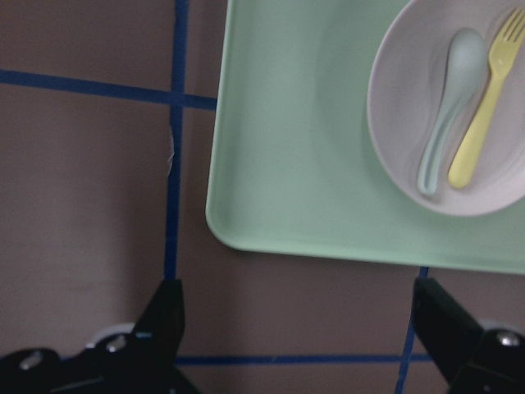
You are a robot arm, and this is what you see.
<question>How far does the hand have to reach forward to get level with the plate at pixel 407,78? Use a full sentence.</question>
<answer>Measured along the approach axis, the fingertips are short of the plate at pixel 407,78 by 17.2 centimetres.</answer>
<question>So is the fork left of the fingers, or right of them? Use a full sentence.</question>
<answer>From the hand's current position, the fork is to the right.</answer>
<question>Is the plate at pixel 407,78 left or right of the robot hand? Use a full sentence.</question>
<answer>Measured against the claw, the plate at pixel 407,78 lies right.</answer>
<question>Along the gripper's forward direction, how far do the fingertips have left to the fork? Use a full sentence.</question>
<answer>Measured along the approach axis, the fingertips are short of the fork by 18.9 centimetres.</answer>
